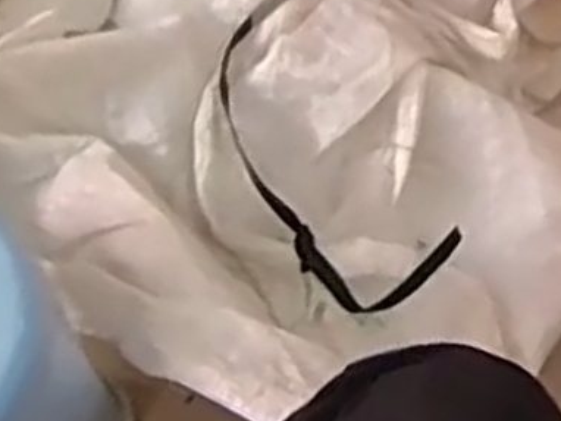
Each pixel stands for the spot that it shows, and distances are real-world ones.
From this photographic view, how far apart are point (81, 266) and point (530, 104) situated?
41.1 centimetres

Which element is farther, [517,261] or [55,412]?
[517,261]

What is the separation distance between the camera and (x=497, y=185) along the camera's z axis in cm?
95.1

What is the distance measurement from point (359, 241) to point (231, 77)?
16.8 centimetres

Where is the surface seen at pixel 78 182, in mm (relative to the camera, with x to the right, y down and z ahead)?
(-161, -22, 933)

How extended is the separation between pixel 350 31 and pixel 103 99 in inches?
8.24

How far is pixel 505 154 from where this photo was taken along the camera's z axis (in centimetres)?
95.0

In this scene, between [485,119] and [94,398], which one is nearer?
[94,398]

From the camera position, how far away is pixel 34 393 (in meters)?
0.734

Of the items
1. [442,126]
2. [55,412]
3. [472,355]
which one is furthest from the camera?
[442,126]

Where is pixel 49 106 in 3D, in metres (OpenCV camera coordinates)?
(-0.187, -0.084, 0.952)

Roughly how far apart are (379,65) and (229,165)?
14.4 centimetres

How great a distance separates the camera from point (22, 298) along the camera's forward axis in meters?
0.740

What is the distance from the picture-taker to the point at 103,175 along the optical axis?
0.911m

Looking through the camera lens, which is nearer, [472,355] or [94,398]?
[472,355]

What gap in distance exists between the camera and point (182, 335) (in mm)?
788

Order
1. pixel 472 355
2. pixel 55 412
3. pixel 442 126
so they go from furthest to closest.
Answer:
pixel 442 126, pixel 55 412, pixel 472 355

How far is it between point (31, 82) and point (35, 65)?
0.016 m

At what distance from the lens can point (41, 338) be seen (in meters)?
0.736

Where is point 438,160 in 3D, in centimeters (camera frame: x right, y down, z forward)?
(12.7, -4.0, 94.7)

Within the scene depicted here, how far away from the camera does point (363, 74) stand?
938 mm

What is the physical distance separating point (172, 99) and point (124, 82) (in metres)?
0.042

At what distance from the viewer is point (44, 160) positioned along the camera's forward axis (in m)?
0.973
